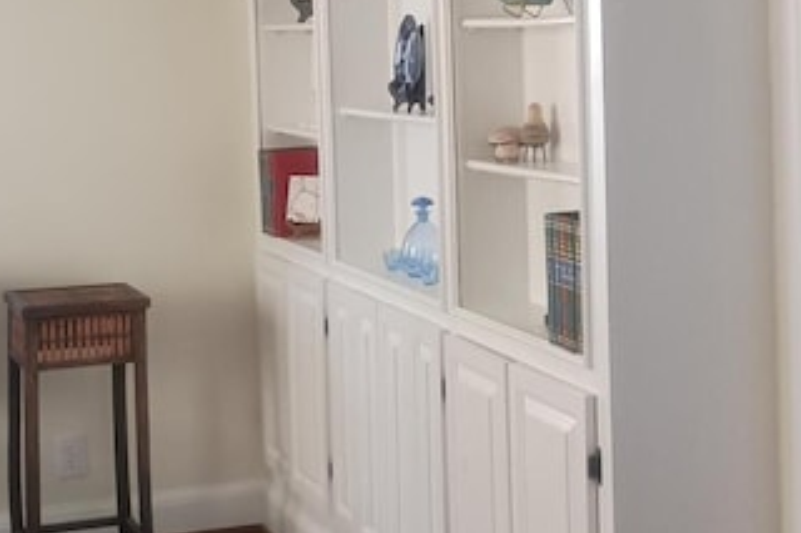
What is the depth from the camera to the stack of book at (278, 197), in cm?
527.7
